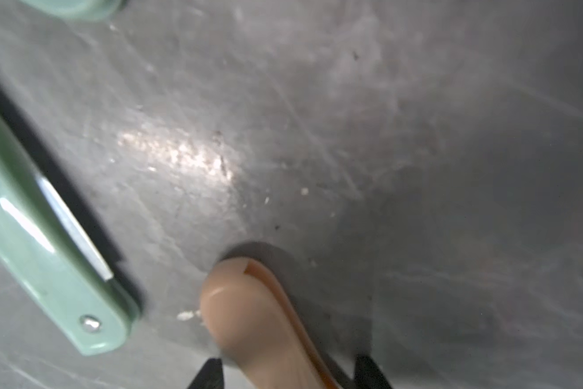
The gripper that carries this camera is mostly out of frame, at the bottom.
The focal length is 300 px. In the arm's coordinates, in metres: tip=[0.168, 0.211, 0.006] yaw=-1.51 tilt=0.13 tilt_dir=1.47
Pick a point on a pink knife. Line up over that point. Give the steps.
Pink knife: pixel (254, 328)
Where the gripper would land: (279, 375)
Error right in the picture ≈ -0.007 m
Error up in the picture ≈ 0.023 m
Picture right, in the arm's axes = (cos(yaw), sin(yaw)) = (cos(-1.51), sin(-1.51)) = (0.061, -0.998)
Picture up, in the arm's axes = (-sin(yaw), cos(yaw)) = (0.998, 0.061)
Move = error right × picture right + error up × picture up = -0.007 × (0.061, -0.998) + 0.023 × (0.998, 0.061) = (0.023, 0.008) m
Target = tip + move = (0.168, 0.211) + (0.023, 0.008) = (0.191, 0.219) m
Length of the move = √(0.023² + 0.008²) = 0.024 m
Lined up before moving (within 0.02 m)? 0.024 ≥ 0.02, so no
